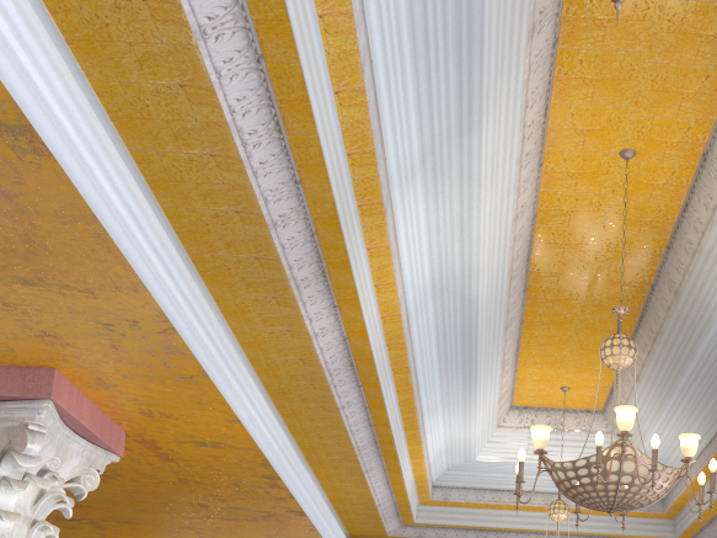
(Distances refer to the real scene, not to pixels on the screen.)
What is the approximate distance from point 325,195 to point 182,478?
9.85 ft

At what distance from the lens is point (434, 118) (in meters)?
5.31

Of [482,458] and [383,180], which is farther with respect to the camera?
[482,458]

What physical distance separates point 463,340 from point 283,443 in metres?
1.80

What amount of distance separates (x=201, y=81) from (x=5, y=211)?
0.81 metres

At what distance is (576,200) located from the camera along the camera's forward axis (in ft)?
22.5

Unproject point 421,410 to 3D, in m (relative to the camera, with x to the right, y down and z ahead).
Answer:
(0.50, 1.11, 8.67)

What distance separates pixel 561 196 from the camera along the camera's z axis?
6827 mm

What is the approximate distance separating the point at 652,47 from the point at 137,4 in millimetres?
2752

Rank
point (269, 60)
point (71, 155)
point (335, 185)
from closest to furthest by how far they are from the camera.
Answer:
point (71, 155), point (269, 60), point (335, 185)

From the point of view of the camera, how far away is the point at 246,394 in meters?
5.67

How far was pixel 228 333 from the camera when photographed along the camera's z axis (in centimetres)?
622

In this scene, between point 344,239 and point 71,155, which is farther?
point 344,239

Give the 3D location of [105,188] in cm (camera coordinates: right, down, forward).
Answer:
(-82, -24, 377)

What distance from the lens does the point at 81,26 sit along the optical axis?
3893 millimetres

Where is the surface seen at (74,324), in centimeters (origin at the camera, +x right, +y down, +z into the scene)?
(-121, 25, 474)

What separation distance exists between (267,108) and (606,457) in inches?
92.4

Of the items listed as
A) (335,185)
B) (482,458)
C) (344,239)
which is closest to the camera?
(335,185)

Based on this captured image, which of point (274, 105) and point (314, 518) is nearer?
point (274, 105)

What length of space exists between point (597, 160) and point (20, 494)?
12.1 ft

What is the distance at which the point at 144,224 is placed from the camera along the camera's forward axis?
4052mm

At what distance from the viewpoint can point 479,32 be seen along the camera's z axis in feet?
15.6

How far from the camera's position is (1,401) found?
17.5 feet
